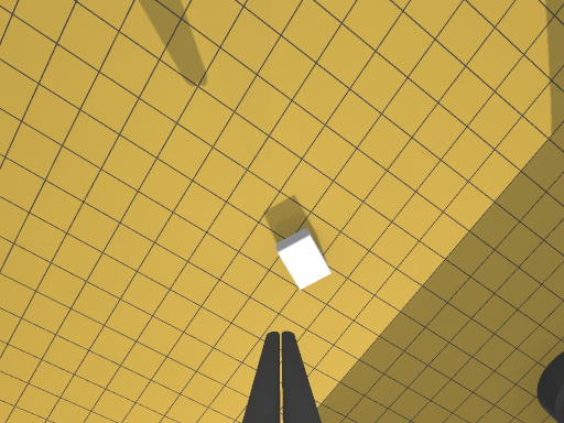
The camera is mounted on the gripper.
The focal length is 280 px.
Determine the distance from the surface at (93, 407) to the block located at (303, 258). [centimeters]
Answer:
About 23.7 cm.
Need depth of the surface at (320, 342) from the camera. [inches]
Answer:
It's 9.6 in away.
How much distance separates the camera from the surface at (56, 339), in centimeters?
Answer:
About 23.2 cm.
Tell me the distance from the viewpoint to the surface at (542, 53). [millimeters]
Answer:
Close to 194 mm.
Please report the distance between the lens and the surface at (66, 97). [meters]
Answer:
Approximately 0.188 m.
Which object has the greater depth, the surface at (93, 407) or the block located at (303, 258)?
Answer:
Farther: the surface at (93, 407)
